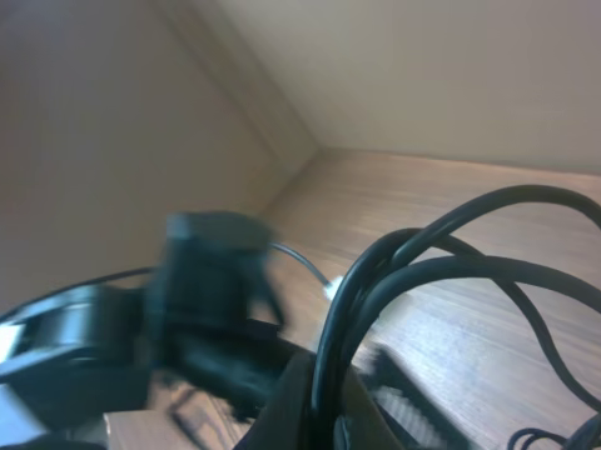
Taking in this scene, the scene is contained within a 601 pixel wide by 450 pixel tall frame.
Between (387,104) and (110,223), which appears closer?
(387,104)

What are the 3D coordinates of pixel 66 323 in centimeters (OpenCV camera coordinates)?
(-13.6, 5.7, 24.4)

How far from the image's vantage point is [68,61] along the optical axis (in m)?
0.778

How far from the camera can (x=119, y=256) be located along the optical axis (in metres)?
0.884

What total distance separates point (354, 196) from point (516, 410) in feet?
1.647

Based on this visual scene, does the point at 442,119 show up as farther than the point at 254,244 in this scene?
Yes

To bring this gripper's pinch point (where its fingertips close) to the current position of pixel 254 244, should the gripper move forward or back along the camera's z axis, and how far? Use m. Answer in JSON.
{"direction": "forward", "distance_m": 0.166}

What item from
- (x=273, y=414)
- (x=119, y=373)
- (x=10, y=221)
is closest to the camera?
(x=273, y=414)

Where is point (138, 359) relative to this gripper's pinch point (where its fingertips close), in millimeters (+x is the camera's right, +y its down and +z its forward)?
(-100, 45, 149)

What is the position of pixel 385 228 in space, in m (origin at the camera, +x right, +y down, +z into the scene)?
(0.151, 0.006, 0.714)

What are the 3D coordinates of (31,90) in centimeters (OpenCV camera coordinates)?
(-48.9, -24.6, 76.3)

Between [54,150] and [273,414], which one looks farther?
[54,150]

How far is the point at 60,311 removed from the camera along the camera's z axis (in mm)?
253

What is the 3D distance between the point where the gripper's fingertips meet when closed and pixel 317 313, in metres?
0.593

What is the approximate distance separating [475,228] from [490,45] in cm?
25.2

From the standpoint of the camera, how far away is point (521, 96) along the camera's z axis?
0.528 m

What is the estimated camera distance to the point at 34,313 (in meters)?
0.258

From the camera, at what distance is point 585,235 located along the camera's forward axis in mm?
480

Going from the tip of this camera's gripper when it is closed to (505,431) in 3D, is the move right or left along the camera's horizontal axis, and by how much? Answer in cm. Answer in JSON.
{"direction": "right", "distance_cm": 20.5}

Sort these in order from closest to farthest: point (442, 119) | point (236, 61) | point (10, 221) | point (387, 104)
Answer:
point (442, 119)
point (387, 104)
point (10, 221)
point (236, 61)

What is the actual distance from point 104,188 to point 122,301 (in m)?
0.656

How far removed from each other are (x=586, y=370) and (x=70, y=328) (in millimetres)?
456

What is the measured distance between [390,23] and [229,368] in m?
0.530

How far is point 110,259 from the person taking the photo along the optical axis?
879 mm

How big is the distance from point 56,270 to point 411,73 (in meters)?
0.773

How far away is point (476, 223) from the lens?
0.598m

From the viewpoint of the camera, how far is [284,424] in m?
0.062
